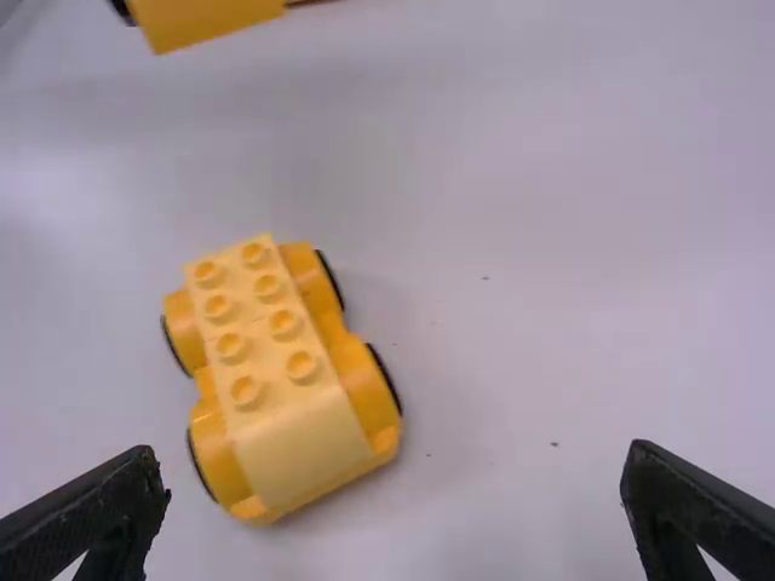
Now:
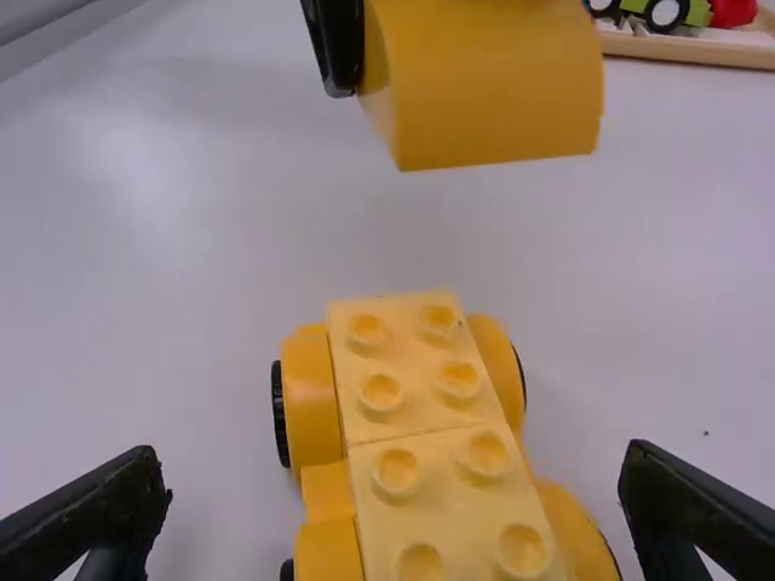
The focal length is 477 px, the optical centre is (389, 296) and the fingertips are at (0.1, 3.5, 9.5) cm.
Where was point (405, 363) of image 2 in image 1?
[233, 285]
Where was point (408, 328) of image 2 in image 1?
[235, 263]
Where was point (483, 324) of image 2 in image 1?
[292, 247]
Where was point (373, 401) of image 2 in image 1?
[212, 312]
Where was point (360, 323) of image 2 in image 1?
[202, 269]
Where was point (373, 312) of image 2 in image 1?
[211, 260]
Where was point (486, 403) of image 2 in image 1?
[286, 295]
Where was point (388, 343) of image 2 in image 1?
[220, 276]
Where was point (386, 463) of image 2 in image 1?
[222, 343]
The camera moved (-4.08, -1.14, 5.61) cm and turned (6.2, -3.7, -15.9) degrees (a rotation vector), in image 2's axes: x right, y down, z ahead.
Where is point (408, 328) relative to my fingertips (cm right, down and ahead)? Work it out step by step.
In image 1: (235, 263)
Lens distortion: small
Without the rotation = (235, 263) rotated by (-6.2, 3.7, 15.9) degrees = (276, 278)
Parallax in x = 276 − 408 = -132 px
Pixels from centre = 276 − 389 = -113 px
Depth = (focal length × move right − pixels from centre × move ahead) / parallax = (477 × (-4.08) − (-113) × 5.61) / (-132) = (-1946.16 − (-633.93)) / (-132) = -1312.23 / (-132) = 9.9 cm
Right of the camera = (x − centre x) × depth / focal length = (408 − 389) × 9.9 / 477 = 0.4 cm
Down from the camera = (y − centre y) × depth / focal length = (328 − 296) × 9.9 / 477 = 0.7 cm
Offset = (right, down, depth) − fingertips = (0.4, 0.7, 9.9) − (0.1, 3.5, 9.5) = (0.3, -2.8, 0.4) cm
Between the fingers? no
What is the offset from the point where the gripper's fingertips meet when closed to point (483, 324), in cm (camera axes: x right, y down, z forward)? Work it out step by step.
In image 1: (292, 247)
Lens distortion: small
Without the rotation = (292, 247) rotated by (-6.2, 3.7, 15.9) degrees = (334, 278)
Parallax in x = 334 − 483 = -149 px
Pixels from centre = 334 − 389 = -55 px
Depth = (focal length × move right − pixels from centre × move ahead) / parallax = (477 × (-4.08) − (-55) × 5.61) / (-149) = (-1946.16 − (-308.55)) / (-149) = -1637.61 / (-149) = 11.0 cm
Right of the camera = (x − centre x) × depth / focal length = (483 − 389) × 11.0 / 477 = 2.2 cm
Down from the camera = (y − centre y) × depth / focal length = (324 − 296) × 11.0 / 477 = 0.6 cm
Offset = (right, down, depth) − fingertips = (2.2, 0.6, 11.0) − (0.1, 3.5, 9.5) = (2.1, -2.9, 1.5) cm
Between the fingers? no
